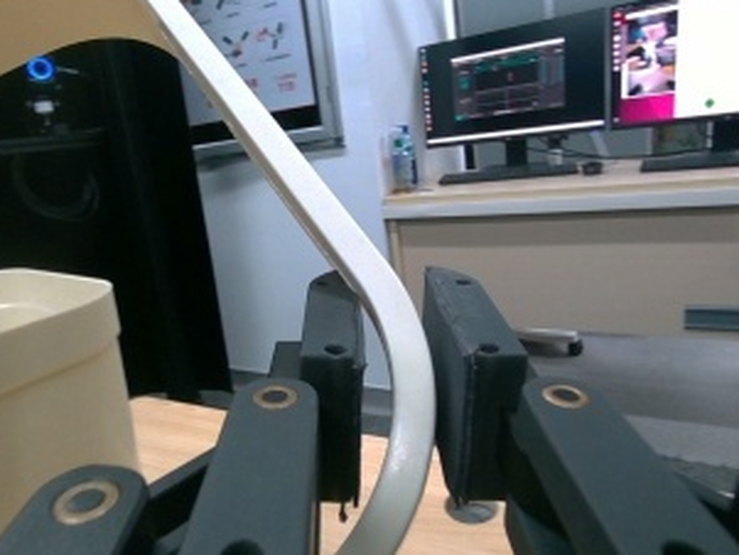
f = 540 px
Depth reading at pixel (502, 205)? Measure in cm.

148

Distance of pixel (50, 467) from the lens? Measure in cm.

21

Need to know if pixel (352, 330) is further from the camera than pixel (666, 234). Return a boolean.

False

